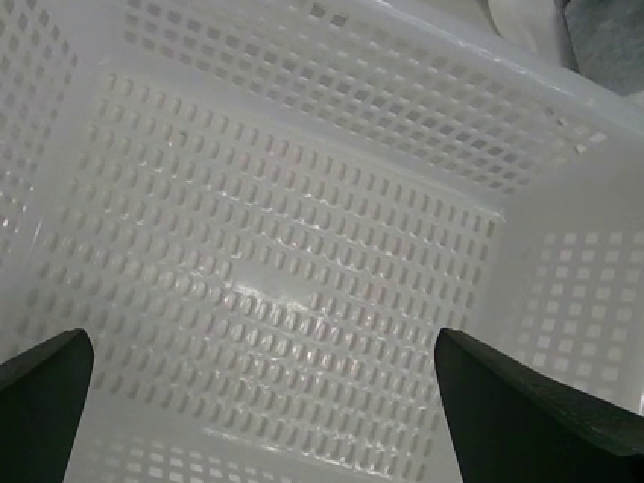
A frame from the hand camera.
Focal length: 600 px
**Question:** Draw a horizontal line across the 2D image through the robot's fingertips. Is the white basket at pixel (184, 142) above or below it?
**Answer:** above

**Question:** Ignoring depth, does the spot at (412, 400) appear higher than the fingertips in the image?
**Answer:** no

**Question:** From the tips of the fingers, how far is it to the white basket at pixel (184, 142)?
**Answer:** 21.7 cm

